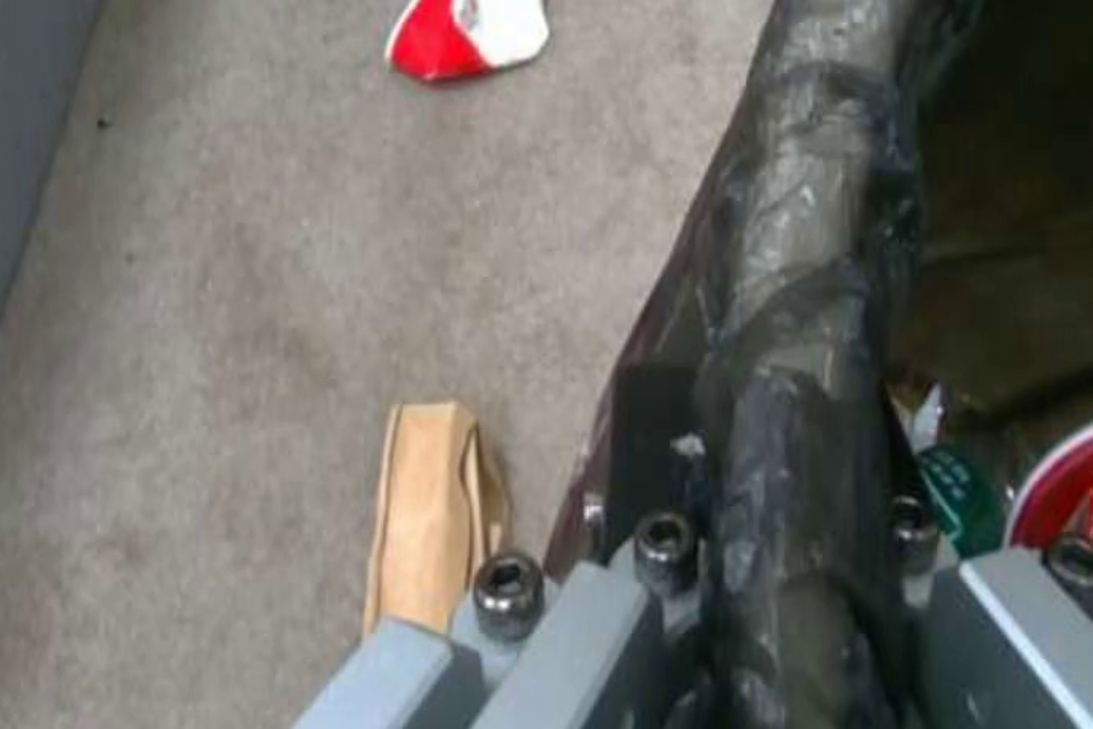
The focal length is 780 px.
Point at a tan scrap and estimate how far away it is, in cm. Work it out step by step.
Pixel: (427, 510)
Opposite edges: (375, 515), (510, 529)
Apparent size = √((510 - 375)² + (529 - 515)²) = 136 px
Physical size ≈ 8.2 cm
Depth = focal length × physical size / apparent size = 780 × 8.2 / 136 = 47.0 cm
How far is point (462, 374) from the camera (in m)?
0.551
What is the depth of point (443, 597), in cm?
44.5
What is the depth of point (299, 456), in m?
0.527
